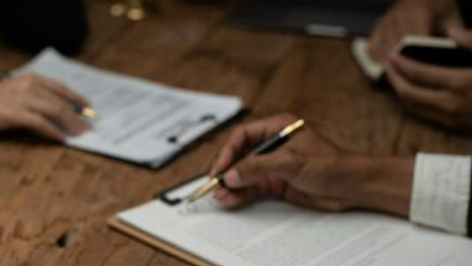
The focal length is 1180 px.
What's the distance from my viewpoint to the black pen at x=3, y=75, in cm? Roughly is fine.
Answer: The black pen at x=3, y=75 sits about 111 centimeters away.
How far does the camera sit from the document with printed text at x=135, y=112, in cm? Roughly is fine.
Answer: About 106 centimeters from the camera.
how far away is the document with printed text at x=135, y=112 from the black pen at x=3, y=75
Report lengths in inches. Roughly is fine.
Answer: Estimated: 6 inches.
